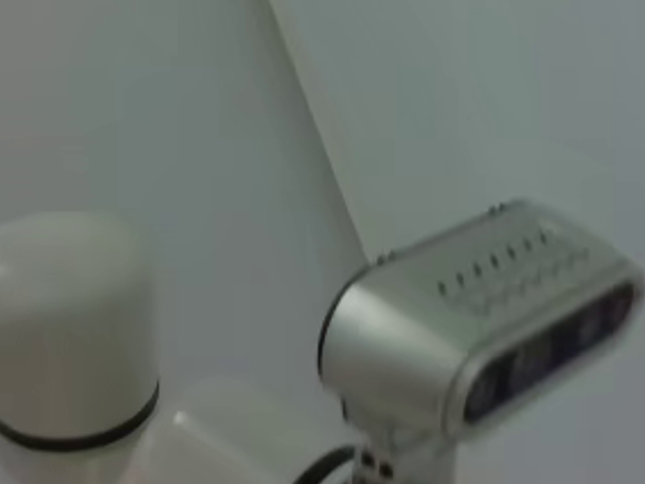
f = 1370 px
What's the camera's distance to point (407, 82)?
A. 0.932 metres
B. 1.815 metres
A
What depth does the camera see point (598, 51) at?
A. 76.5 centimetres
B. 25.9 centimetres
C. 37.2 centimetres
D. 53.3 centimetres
A
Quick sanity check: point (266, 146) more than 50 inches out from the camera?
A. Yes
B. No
B
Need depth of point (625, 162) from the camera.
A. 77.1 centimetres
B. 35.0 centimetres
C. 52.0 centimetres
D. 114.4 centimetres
A
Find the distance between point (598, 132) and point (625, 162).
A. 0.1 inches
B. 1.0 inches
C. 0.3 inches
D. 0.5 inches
B
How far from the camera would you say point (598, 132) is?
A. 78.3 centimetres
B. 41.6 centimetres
A
